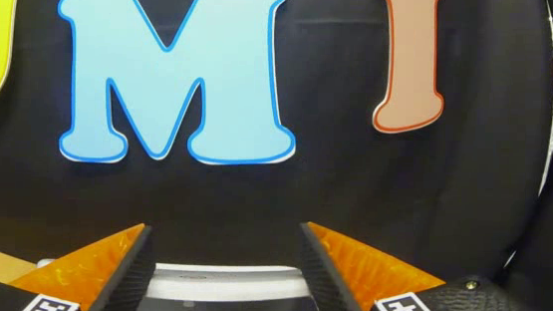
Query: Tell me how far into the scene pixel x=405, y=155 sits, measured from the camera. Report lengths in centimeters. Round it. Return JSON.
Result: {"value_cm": 51}
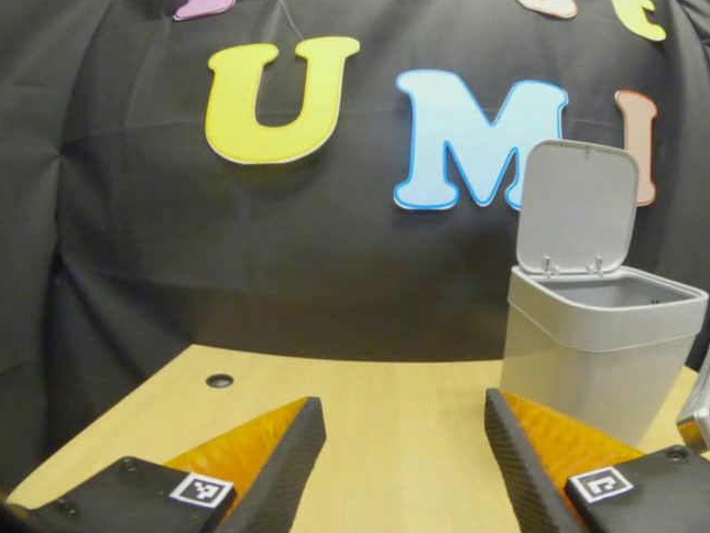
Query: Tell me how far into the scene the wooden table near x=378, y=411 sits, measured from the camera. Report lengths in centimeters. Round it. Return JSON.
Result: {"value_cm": 57}
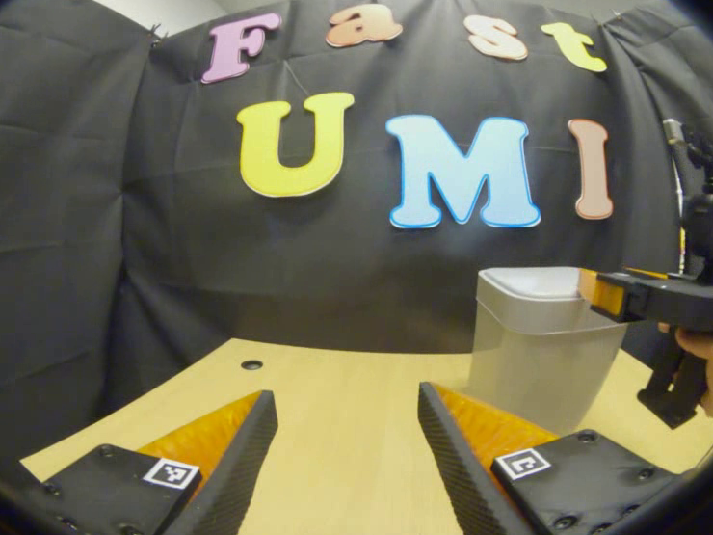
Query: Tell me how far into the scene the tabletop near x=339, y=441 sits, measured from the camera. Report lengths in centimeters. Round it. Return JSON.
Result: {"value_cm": 44}
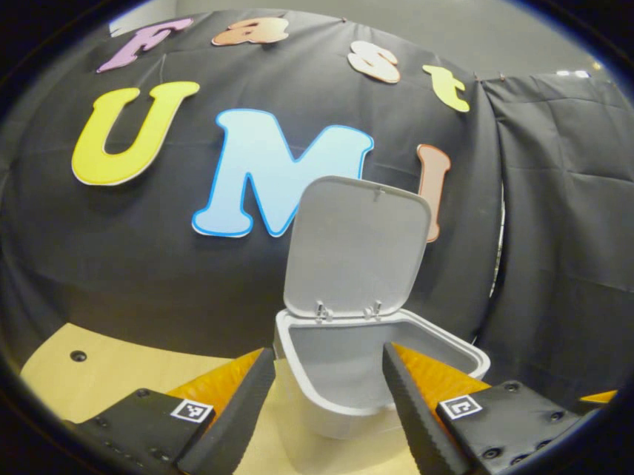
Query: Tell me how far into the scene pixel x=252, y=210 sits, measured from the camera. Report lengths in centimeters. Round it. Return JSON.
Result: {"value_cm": 50}
